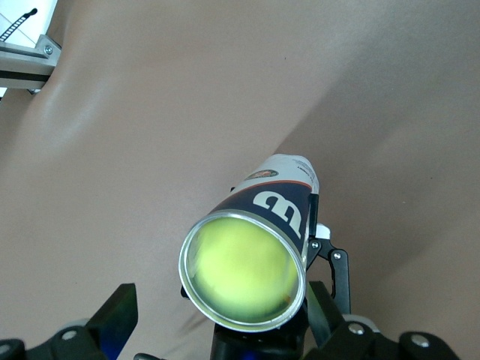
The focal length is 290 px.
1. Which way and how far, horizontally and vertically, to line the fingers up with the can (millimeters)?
Right: 11 millimeters, up: 19 millimeters
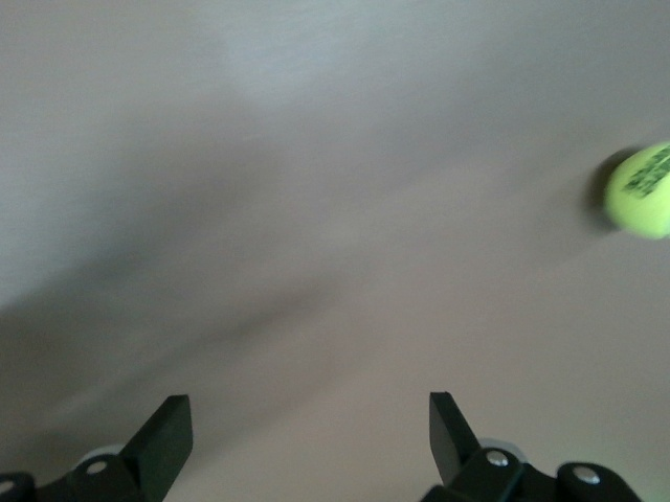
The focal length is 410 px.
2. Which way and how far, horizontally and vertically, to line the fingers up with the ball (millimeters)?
Right: 227 millimeters, up: 93 millimeters
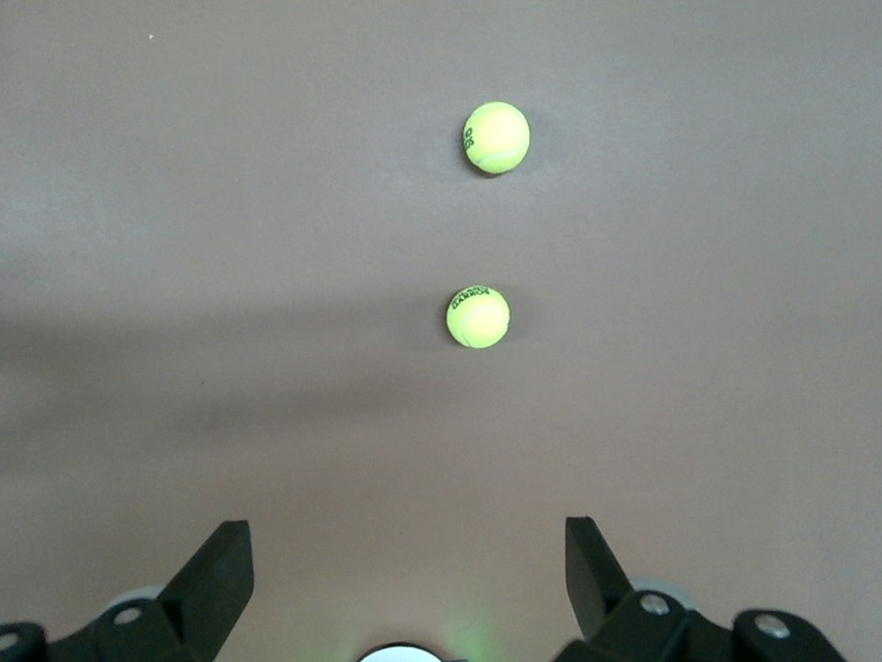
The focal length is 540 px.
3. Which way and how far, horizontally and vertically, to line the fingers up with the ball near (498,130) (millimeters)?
Right: 67 millimeters, up: 216 millimeters
